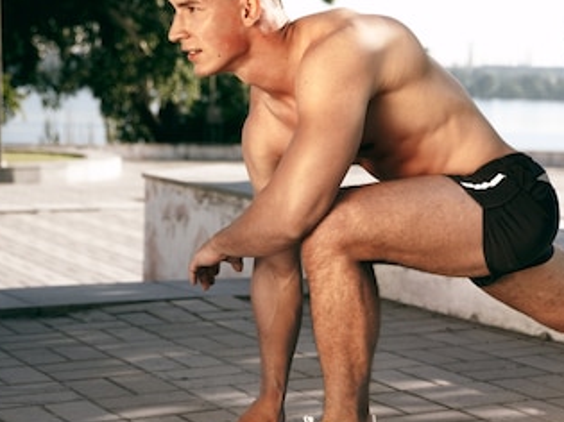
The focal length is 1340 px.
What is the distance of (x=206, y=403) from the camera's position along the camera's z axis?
4.74 m

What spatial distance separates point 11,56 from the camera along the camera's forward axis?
31753 millimetres

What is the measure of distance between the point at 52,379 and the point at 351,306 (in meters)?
1.88

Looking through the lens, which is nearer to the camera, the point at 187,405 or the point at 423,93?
the point at 423,93

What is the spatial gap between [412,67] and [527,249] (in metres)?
0.60

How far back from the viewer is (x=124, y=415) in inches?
178

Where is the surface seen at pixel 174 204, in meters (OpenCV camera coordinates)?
(-0.72, -0.04, 9.12)

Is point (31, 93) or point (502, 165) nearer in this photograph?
point (502, 165)

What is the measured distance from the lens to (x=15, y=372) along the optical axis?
206 inches

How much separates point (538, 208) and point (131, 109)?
105 feet

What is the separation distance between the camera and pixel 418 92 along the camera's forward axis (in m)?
3.68

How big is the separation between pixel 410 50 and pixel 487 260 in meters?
0.62

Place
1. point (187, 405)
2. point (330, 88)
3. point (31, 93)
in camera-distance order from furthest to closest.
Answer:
1. point (31, 93)
2. point (187, 405)
3. point (330, 88)

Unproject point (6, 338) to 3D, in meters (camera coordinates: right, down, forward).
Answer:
(-1.20, 0.56, 5.94)

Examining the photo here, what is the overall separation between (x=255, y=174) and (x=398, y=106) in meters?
0.55

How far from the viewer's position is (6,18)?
31608 millimetres

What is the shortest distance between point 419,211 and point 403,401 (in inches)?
51.2

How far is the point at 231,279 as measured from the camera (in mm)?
7567

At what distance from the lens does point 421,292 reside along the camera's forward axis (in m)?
6.65

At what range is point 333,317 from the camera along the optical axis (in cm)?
359

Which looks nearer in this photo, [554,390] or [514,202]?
[514,202]

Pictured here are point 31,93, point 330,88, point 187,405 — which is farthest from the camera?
point 31,93

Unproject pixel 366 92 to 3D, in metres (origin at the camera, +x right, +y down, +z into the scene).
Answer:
(0.22, -0.31, 3.48)
